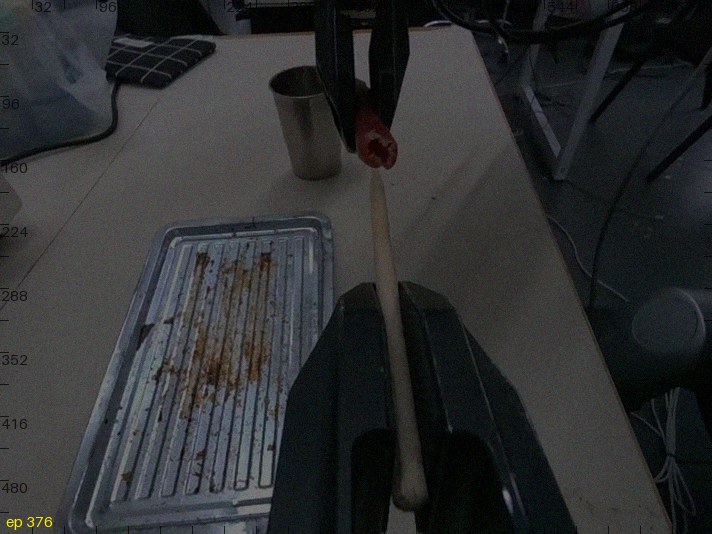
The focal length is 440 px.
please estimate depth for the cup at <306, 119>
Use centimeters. 36.2 centimetres.
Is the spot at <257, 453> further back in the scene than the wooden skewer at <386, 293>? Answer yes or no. Yes.
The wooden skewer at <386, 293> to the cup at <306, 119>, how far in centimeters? 30.5 centimetres.
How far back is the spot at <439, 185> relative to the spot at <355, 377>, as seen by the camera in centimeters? 32.3 centimetres.
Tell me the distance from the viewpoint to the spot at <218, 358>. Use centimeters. 26.8 centimetres.
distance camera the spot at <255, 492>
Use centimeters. 21.2 centimetres.
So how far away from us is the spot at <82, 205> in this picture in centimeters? 40.4 centimetres.
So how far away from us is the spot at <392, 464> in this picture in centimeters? 6.0 centimetres.
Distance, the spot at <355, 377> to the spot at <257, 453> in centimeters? 18.8 centimetres.
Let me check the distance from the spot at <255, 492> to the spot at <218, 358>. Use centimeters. 8.6 centimetres.
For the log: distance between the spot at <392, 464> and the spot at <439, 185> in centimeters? 35.0 centimetres.
